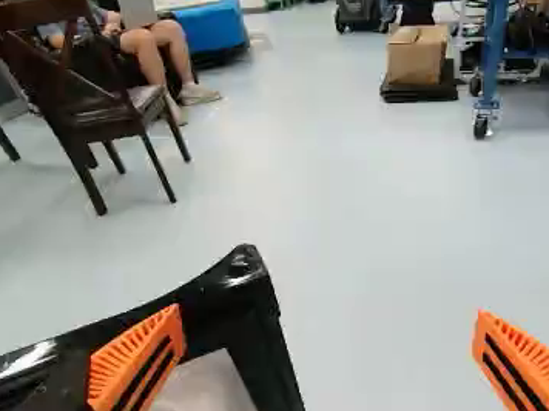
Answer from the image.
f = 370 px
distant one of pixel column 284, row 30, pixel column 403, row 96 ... pixel column 284, row 30
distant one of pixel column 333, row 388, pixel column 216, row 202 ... pixel column 216, row 202
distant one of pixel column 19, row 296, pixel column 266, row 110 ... pixel column 266, row 110
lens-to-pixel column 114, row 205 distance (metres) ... 2.0
